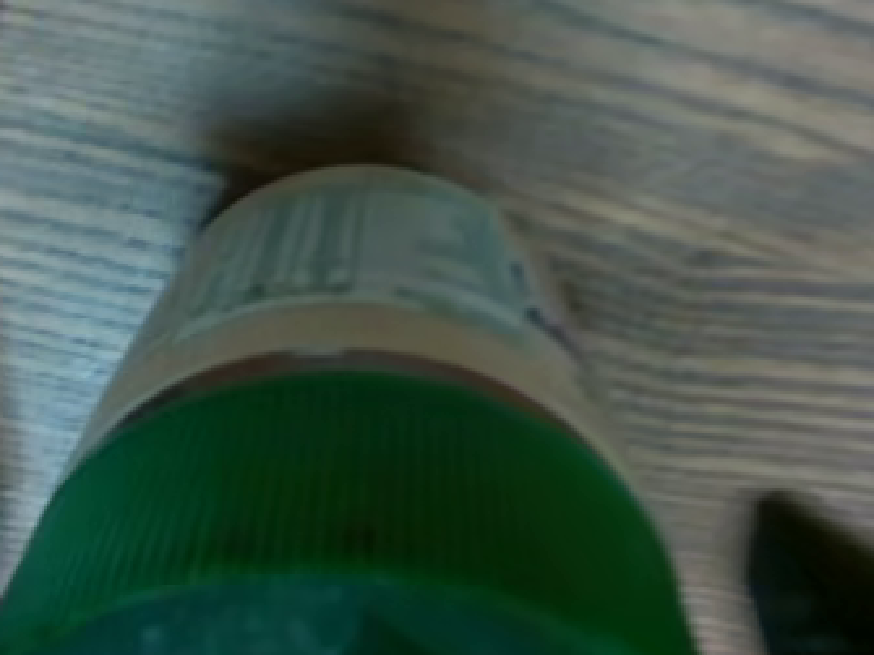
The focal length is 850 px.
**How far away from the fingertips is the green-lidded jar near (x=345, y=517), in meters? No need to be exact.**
Approx. 0.04 m

